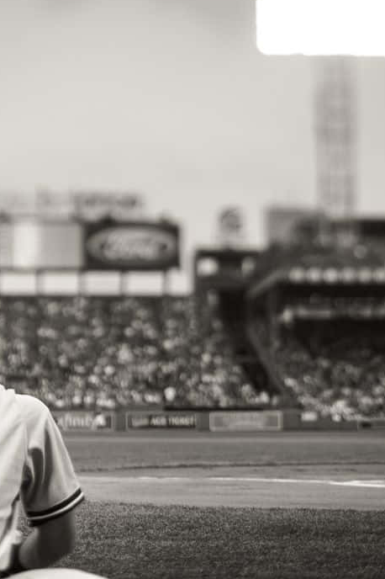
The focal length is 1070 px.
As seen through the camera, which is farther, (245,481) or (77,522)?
(245,481)

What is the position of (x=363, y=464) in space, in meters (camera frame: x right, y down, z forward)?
(3.22, 3.29, 20.65)

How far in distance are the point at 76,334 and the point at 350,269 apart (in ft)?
45.8

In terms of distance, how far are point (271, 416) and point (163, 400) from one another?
6749mm

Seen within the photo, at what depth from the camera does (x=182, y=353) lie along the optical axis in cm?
5150

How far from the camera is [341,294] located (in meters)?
56.1

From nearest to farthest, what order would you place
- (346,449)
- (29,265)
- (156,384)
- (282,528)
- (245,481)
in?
(282,528)
(245,481)
(346,449)
(156,384)
(29,265)

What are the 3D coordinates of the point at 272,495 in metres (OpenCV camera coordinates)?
(1.02, 2.62, 13.87)

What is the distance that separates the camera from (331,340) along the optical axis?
54.3 meters

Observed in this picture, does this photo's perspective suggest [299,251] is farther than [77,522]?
Yes

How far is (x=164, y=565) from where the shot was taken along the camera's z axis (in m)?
7.77

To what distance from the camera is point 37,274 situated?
57.8 m

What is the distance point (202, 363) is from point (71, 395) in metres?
7.68

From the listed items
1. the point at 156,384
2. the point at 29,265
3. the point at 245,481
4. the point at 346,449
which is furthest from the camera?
the point at 29,265

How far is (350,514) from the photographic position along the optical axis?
11207 mm

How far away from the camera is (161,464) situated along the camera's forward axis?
65.2ft

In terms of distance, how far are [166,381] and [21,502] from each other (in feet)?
146

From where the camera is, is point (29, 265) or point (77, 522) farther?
point (29, 265)

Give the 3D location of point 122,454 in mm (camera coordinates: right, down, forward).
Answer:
(-1530, 3584, 23247)

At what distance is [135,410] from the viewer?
40.2m

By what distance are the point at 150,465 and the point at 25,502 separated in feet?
52.4

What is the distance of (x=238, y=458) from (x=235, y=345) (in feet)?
104

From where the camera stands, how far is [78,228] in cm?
5746
